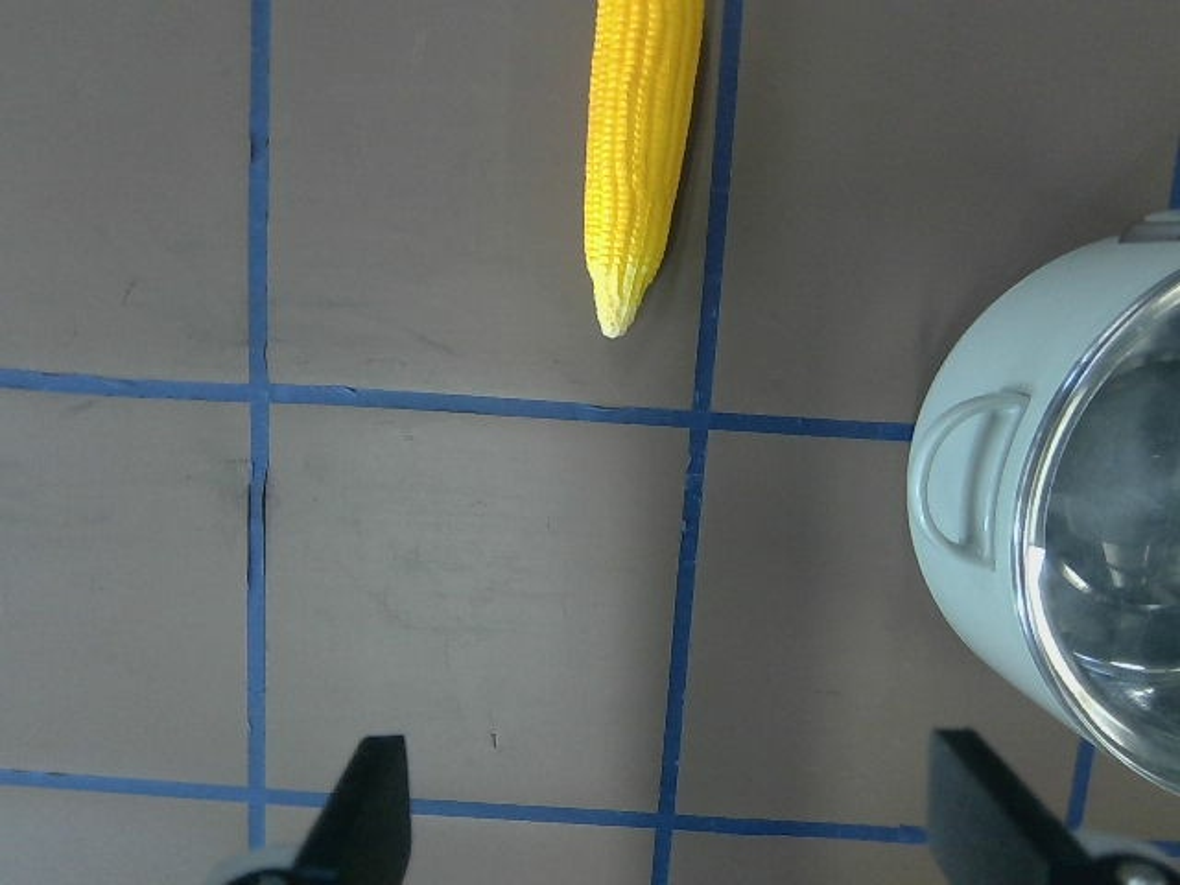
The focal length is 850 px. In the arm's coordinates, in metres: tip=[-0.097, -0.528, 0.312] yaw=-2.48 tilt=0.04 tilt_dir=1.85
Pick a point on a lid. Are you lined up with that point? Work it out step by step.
Lid: at (1099, 493)
Going straight down, the gripper lands at: (625, 471)
Offset right in the picture ≈ 0.234 m
Offset up in the picture ≈ -0.005 m
Picture right, in the arm's axes = (cos(yaw), sin(yaw)) = (cos(-2.48), sin(-2.48)) = (-0.789, -0.614)
Picture up, in the arm's axes = (-sin(yaw), cos(yaw)) = (0.614, -0.789)
Move = offset right × picture right + offset up × picture up = 0.234 × (-0.789, -0.614) + (-0.005) × (0.614, -0.789) = (-0.188, -0.140) m
New position = tip + move = (-0.097, -0.528) + (-0.188, -0.140) = (-0.285, -0.668) m
Length of the move = √((-0.188)² + (-0.140)²) = 0.234 m
Lined up (within 0.02 m)? 0.234 ≥ 0.02, so no
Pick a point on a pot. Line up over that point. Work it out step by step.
Pot: at (1042, 483)
Going straight down, the gripper lands at: (625, 471)
Offset right in the picture ≈ 0.160 m
Offset up in the picture ≈ 0.016 m
Picture right, in the arm's axes = (cos(yaw), sin(yaw)) = (cos(-2.48), sin(-2.48)) = (-0.789, -0.614)
Picture up, in the arm's axes = (-sin(yaw), cos(yaw)) = (0.614, -0.789)
Move = offset right × picture right + offset up × picture up = 0.160 × (-0.789, -0.614) + 0.016 × (0.614, -0.789) = (-0.116, -0.111) m
New position = tip + move = (-0.097, -0.528) + (-0.116, -0.111) = (-0.213, -0.639) m
Length of the move = √((-0.116)² + (-0.111)²) = 0.161 m
Lined up before the move (within 0.02 m)? 0.161 ≥ 0.02, so no
